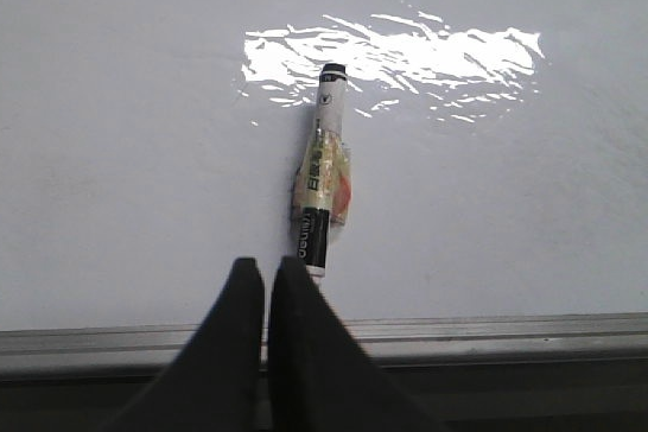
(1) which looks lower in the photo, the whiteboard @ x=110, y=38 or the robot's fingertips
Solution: The robot's fingertips
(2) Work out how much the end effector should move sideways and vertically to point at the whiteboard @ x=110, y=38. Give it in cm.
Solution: left by 8.6; up by 0.6
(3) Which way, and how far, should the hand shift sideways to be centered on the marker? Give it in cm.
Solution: right by 2.9
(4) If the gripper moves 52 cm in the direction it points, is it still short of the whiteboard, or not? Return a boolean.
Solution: False
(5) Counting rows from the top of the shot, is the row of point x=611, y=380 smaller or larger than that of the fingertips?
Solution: Larger
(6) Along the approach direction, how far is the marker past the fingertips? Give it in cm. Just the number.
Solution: 16.4
